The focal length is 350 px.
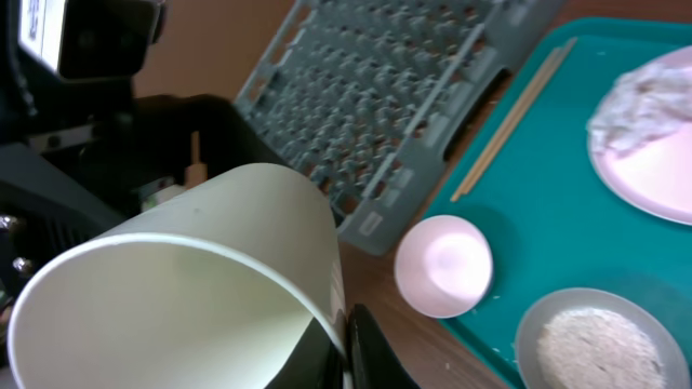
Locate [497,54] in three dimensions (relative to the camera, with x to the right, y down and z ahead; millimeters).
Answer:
(202, -181, 455)

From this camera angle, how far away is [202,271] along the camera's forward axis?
0.124 m

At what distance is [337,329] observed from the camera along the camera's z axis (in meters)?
0.072

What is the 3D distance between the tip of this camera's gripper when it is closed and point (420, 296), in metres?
0.360

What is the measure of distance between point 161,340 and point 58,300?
35 millimetres

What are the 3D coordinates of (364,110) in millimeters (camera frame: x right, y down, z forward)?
(39, -147, 626)

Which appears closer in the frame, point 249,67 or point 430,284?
point 430,284

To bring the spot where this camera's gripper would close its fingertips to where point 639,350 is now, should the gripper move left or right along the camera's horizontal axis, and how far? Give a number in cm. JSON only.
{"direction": "right", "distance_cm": 26.3}

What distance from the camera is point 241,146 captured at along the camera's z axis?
0.220m

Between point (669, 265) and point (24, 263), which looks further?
point (669, 265)

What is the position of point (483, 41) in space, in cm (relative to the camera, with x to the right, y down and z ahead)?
(17.8, -19.1, 44.0)

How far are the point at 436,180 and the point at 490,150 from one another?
8.3 centimetres

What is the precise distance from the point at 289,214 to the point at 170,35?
31.78 inches

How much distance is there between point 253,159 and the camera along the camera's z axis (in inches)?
8.54

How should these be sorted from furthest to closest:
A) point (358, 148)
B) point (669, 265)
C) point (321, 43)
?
point (321, 43) → point (358, 148) → point (669, 265)

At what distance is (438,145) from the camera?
1.558 feet

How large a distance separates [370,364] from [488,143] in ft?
1.509

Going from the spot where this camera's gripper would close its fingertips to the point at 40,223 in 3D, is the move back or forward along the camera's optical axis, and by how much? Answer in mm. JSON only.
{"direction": "forward", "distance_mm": 49}

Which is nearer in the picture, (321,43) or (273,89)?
(321,43)

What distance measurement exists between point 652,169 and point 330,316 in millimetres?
415

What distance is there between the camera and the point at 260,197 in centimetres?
9.0

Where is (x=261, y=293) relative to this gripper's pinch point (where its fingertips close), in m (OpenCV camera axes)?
(-0.030, 0.002, 0.035)

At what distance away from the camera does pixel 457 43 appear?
548 mm

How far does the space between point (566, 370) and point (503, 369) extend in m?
0.061

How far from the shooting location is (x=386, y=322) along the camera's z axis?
19.19 inches

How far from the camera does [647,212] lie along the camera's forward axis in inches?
12.86

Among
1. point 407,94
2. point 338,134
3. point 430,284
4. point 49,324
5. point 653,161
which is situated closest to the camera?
point 49,324
